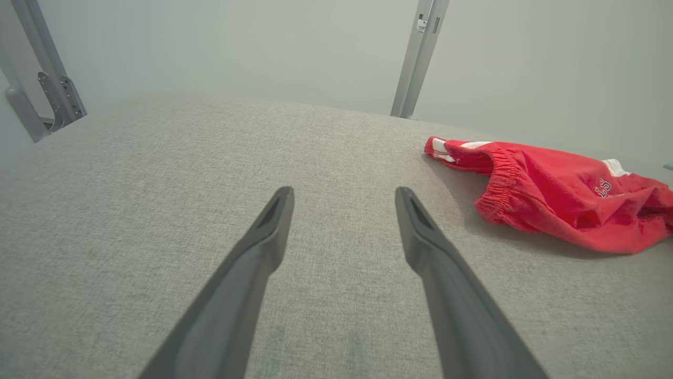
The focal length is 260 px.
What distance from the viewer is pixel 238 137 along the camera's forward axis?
311 millimetres

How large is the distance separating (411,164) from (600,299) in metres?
0.20

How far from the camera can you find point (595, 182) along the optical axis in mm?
257

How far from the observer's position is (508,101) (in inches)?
29.09

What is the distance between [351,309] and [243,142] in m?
0.22

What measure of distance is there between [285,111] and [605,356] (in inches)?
16.66

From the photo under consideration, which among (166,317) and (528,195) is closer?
(166,317)

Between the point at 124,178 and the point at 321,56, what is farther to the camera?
the point at 321,56

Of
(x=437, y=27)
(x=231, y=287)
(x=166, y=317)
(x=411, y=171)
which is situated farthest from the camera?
(x=437, y=27)

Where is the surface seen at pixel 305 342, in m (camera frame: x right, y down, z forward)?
(-0.021, 0.098, 0.151)

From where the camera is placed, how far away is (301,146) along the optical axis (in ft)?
1.01

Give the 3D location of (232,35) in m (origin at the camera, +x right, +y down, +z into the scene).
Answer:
(-0.284, -0.378, 0.657)

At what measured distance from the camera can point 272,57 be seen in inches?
27.00

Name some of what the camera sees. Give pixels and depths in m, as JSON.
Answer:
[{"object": "garment", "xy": [558, 195], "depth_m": 0.227}]

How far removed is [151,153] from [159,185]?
0.06 meters

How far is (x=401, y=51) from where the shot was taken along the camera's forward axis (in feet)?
2.18

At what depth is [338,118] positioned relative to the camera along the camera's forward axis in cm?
39.8

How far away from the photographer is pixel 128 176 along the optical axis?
0.24 metres
